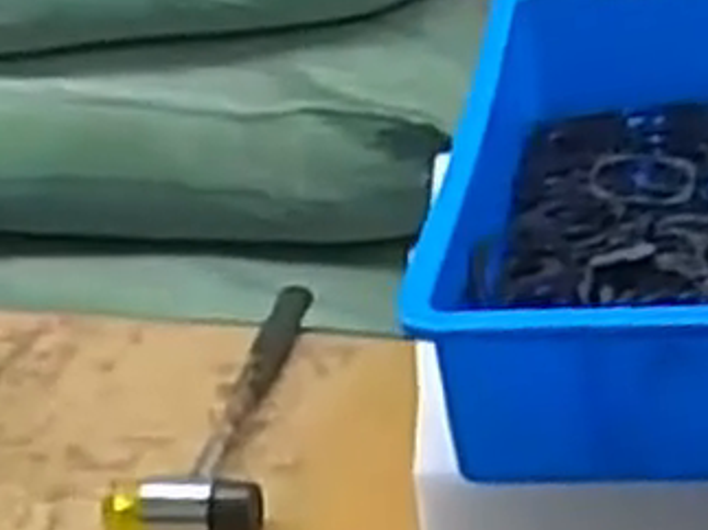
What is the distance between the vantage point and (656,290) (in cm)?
76.1

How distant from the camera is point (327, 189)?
184.3 centimetres

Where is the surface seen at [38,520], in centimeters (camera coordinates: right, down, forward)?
(-18.3, 14.9, 93.4)

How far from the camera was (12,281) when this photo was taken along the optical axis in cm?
201.6

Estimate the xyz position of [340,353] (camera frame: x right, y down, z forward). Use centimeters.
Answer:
(-0.9, 5.9, 105.3)

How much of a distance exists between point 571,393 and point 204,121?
1.277m

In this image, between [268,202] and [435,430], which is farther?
[268,202]

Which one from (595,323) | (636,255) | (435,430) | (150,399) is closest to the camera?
(595,323)

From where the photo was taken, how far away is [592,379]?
0.632 metres

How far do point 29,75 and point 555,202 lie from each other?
1220 millimetres

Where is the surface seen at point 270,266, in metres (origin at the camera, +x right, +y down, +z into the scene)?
(-0.100, 0.001, 1.911)

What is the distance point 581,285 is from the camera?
76.4 centimetres

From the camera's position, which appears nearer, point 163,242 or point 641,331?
point 641,331

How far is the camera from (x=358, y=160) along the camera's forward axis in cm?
182.8

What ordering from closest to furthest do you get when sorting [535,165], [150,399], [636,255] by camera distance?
[636,255] → [535,165] → [150,399]

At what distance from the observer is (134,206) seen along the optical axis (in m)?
1.943

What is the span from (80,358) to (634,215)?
43.4 centimetres

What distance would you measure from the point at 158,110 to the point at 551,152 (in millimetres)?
1019

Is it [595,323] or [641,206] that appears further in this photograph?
[641,206]

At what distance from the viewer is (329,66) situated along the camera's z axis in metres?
1.806

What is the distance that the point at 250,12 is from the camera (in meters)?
1.757

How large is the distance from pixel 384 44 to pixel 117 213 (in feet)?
1.355

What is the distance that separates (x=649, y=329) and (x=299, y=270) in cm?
128.4
